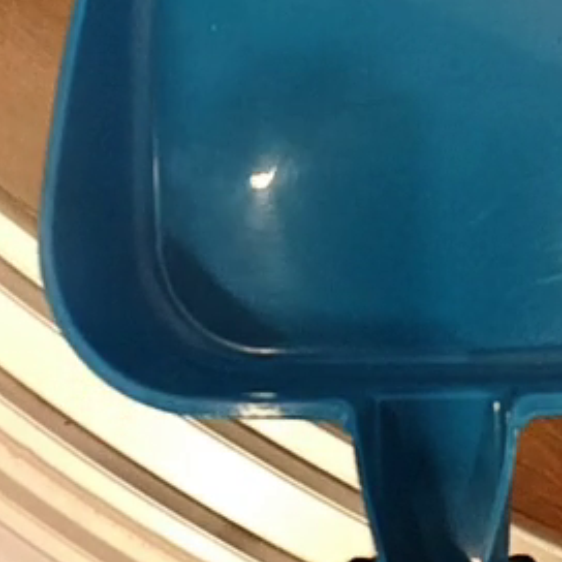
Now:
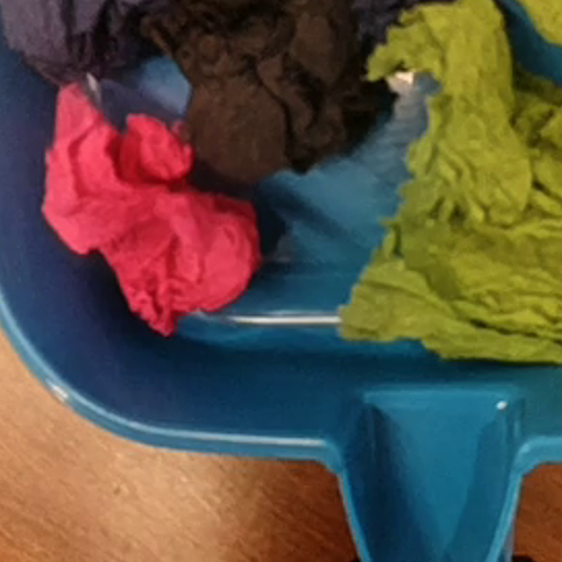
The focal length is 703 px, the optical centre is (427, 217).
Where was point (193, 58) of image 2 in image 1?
out of view
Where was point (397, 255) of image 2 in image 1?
out of view
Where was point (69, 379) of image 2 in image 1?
moved
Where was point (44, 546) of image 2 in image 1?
out of view
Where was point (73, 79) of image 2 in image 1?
out of view
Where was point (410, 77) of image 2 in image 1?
out of view
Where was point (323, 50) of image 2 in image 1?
out of view
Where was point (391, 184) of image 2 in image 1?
out of view
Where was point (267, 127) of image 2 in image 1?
out of view
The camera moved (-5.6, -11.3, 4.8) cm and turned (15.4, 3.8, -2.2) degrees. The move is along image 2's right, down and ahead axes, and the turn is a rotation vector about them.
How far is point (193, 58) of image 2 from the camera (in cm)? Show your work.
Match in image 1: out of view, so can't triangulate
Depth by eye ~ 7.3 cm
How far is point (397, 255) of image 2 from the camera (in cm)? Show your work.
Match in image 1: out of view, so can't triangulate
Depth by eye ~ 8.2 cm
